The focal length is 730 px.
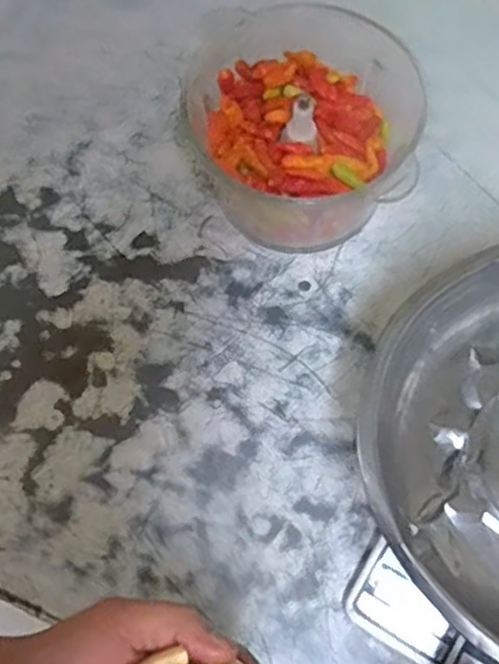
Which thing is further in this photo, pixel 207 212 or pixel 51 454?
pixel 207 212

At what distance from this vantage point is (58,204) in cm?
61.1

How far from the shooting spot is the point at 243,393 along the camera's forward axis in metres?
0.555

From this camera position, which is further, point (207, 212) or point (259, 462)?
point (207, 212)

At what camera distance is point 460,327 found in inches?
19.34

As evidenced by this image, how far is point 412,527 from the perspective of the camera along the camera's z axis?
46.6 cm

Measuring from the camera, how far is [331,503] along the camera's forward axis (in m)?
0.525

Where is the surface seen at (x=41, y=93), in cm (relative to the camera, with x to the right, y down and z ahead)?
(-18.5, -21.2, 65.0)

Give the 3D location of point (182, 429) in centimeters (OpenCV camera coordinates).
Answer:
(-4.9, 7.3, 54.5)

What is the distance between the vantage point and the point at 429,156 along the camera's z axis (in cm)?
62.0

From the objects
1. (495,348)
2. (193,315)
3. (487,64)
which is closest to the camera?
(495,348)

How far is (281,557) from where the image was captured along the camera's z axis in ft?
1.686

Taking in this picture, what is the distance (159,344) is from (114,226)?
11.2 cm

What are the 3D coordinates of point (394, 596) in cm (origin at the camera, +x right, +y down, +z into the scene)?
(10.1, 18.3, 50.4)

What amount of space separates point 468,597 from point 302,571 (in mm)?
115

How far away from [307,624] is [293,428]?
135 millimetres

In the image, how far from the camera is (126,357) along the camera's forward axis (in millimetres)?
565

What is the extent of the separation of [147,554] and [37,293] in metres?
0.222

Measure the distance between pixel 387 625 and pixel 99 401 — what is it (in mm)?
261

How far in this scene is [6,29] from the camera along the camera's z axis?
2.222 feet

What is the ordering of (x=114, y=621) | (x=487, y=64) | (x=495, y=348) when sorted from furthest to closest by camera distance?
1. (x=487, y=64)
2. (x=495, y=348)
3. (x=114, y=621)

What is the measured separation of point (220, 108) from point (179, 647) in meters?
0.386

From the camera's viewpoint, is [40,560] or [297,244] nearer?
[40,560]
